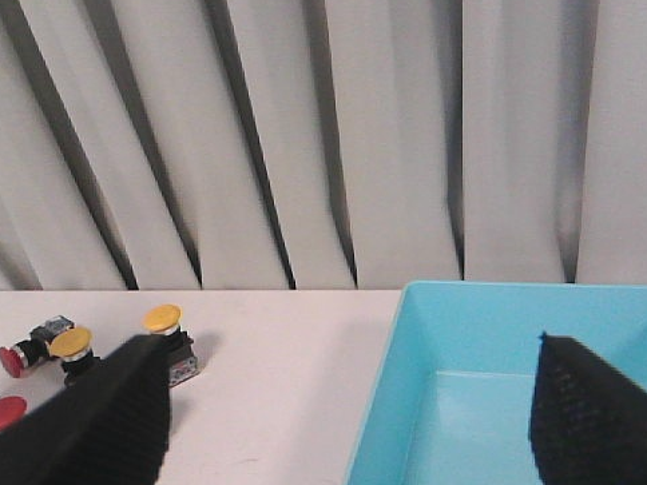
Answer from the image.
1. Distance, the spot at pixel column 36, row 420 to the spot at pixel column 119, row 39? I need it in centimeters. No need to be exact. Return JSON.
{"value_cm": 69}
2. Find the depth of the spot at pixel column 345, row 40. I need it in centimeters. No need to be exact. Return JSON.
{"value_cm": 60}
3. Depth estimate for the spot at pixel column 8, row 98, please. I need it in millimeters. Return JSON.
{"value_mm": 734}
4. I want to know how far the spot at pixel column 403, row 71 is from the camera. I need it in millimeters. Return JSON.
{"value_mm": 608}
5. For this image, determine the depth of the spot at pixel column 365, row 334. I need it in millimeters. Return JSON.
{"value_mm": 720}
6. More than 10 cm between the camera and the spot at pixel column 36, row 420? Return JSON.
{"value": false}
